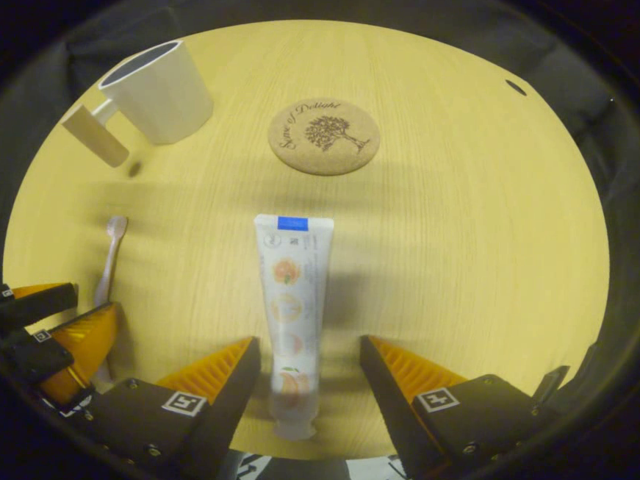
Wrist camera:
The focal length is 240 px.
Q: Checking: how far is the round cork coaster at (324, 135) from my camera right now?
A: About 177 mm.
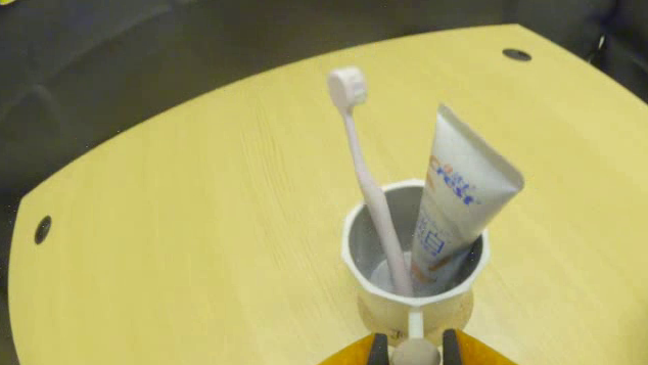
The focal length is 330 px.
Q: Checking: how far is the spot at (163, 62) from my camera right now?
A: About 507 mm.
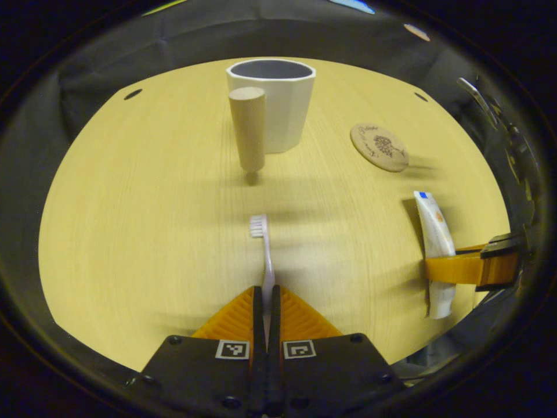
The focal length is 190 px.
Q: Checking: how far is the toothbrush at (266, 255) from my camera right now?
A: About 159 mm.
